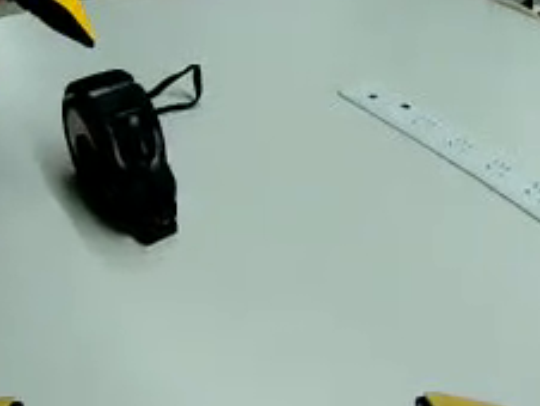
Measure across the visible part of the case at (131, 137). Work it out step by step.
Actual size ≈ 9.8 cm
Opposite edges: (131, 75), (131, 232)
Size in pixels = 232 − 75 = 157 px
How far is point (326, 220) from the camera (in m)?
0.330
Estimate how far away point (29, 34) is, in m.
0.607
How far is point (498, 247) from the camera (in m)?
0.309
